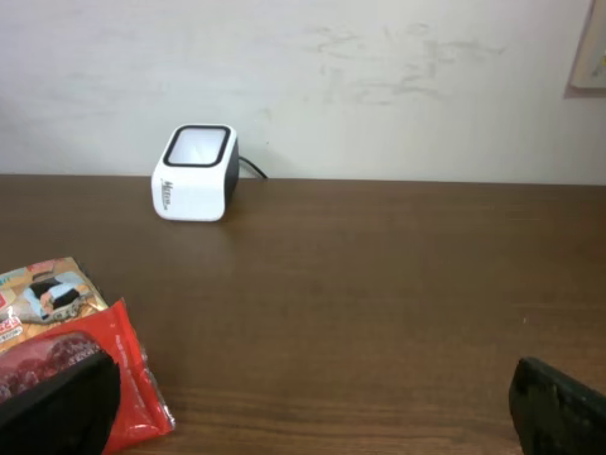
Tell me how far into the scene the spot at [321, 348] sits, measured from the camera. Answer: 33cm
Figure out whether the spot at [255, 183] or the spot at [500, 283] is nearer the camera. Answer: The spot at [500, 283]
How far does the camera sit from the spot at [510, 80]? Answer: 56cm
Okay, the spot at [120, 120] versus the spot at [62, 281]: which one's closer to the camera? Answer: The spot at [62, 281]
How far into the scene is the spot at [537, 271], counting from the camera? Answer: 42cm
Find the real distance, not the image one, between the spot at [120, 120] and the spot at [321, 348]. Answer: 47cm
